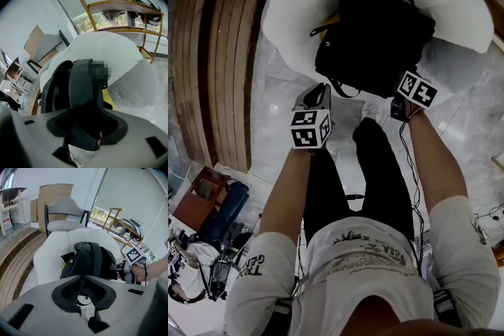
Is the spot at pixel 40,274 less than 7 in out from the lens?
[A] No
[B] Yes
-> [A]
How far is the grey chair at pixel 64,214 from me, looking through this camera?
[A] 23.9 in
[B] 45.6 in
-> [A]
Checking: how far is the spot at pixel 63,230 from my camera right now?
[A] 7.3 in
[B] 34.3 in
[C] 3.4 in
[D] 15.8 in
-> [D]
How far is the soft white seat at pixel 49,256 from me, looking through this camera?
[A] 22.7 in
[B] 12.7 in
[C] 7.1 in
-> [B]
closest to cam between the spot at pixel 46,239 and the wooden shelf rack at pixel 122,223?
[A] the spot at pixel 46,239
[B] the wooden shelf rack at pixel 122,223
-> [B]
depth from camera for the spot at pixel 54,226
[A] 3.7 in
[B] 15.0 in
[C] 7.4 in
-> [B]
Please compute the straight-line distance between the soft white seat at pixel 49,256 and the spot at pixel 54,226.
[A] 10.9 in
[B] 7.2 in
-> [A]
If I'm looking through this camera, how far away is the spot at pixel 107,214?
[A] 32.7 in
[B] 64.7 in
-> [A]
